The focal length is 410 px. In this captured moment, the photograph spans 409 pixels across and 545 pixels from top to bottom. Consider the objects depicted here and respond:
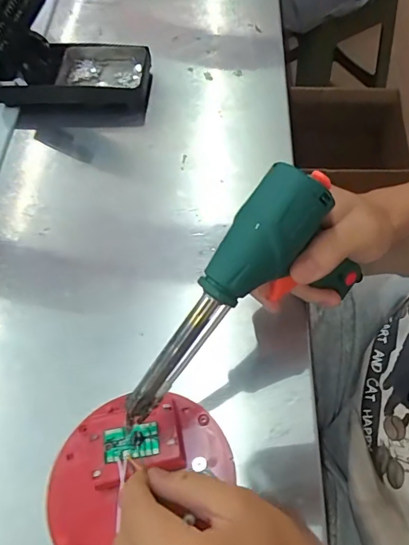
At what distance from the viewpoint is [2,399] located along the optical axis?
0.339 metres

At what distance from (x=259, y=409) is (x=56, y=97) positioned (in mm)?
427

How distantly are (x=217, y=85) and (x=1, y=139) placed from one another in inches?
10.33

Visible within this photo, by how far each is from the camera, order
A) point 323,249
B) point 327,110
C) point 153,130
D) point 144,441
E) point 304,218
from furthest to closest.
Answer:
point 327,110, point 153,130, point 144,441, point 323,249, point 304,218

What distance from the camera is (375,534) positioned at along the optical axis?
0.326 metres

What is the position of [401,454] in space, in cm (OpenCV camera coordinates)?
(16.7, 15.4, 32.4)

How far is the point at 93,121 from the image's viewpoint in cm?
51.0

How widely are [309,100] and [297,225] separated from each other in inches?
35.59

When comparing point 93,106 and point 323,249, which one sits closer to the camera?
point 323,249

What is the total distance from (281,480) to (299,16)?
3.359 feet

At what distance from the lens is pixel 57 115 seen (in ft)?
1.689

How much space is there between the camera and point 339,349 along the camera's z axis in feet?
1.424

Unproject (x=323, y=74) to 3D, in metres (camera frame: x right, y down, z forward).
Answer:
(0.388, -0.630, 1.312)

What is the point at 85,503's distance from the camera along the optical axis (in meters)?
0.283

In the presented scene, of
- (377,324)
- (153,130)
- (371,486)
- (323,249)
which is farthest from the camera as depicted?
(153,130)

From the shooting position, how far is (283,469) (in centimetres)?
46.1

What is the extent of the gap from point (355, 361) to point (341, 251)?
22.5cm

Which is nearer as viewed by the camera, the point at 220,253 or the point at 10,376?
the point at 220,253

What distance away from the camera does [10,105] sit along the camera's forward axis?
514 millimetres

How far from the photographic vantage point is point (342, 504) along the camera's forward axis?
14.89 inches

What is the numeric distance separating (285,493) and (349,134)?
0.932m

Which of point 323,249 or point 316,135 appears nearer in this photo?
point 323,249

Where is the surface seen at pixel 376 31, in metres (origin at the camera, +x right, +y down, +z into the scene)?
(0.507, -0.700, 1.180)
